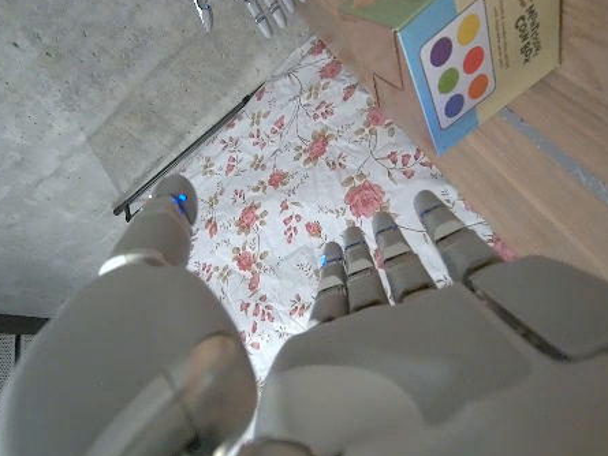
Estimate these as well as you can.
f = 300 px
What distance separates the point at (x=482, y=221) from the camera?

It's about 534 millimetres away.

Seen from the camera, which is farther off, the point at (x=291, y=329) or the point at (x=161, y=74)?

The point at (x=161, y=74) sits farther back.

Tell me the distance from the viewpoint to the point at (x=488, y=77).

The depth is 203 millimetres.

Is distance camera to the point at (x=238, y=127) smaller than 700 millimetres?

no

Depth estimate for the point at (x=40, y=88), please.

Looks like 750 millimetres.

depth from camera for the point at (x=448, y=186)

Depth: 578 millimetres.

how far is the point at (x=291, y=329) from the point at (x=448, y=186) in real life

About 408 millimetres, straight-line.

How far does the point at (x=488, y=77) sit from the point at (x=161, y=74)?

I get 879 millimetres.

